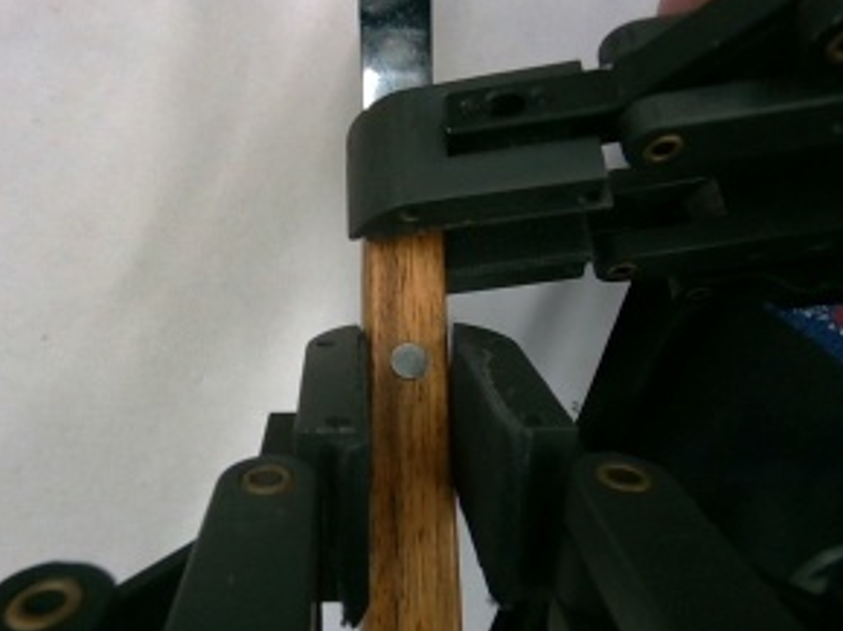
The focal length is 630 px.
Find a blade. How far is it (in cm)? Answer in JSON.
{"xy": [393, 36], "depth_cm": 10.1}
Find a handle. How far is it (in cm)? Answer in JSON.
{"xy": [408, 466], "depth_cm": 8.4}
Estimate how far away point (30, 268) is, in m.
0.166
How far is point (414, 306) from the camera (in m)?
0.092
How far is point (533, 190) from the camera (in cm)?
9.6
